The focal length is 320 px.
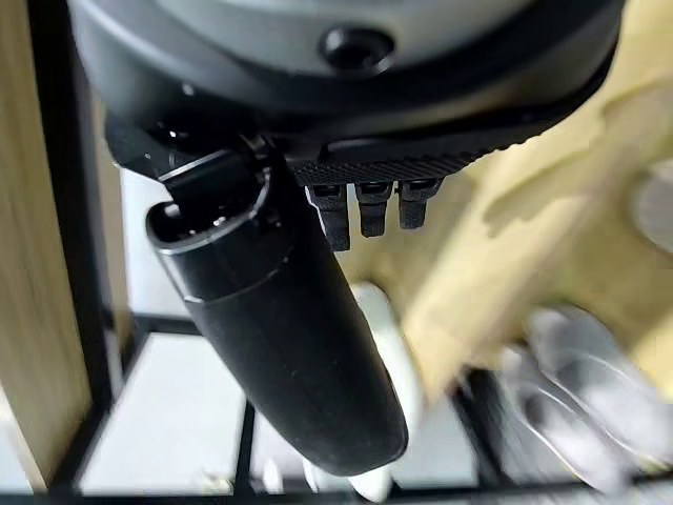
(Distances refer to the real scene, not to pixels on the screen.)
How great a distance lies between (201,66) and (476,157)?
0.055 metres

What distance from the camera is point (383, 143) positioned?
6.0cm

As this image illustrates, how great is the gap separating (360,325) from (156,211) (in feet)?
0.174

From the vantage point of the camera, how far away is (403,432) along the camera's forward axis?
0.360 feet

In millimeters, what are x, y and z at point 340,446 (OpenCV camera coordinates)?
(2, 53, 93)

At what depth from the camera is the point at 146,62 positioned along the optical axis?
4.5cm

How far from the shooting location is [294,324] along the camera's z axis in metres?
0.068

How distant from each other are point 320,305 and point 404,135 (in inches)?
1.52

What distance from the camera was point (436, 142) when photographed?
0.061 meters

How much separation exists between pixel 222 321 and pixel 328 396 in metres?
0.034

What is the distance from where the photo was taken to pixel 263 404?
81 millimetres

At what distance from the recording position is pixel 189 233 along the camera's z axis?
0.062m

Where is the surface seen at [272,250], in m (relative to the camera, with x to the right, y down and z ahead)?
(-0.012, -0.002, 0.061)

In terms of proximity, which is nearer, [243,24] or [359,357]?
[243,24]

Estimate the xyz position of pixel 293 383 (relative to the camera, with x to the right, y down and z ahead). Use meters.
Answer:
(-0.009, 0.028, 0.075)

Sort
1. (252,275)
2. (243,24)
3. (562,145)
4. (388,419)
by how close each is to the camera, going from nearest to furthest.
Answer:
(243,24) < (252,275) < (388,419) < (562,145)

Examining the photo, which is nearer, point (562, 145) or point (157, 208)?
point (157, 208)

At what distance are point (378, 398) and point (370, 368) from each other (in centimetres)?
1.2

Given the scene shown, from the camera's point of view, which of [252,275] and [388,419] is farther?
[388,419]

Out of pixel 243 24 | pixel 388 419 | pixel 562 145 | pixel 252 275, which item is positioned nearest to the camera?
pixel 243 24

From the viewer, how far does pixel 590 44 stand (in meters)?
0.046

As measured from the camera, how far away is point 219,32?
4.1 centimetres

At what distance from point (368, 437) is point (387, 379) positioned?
0.017m
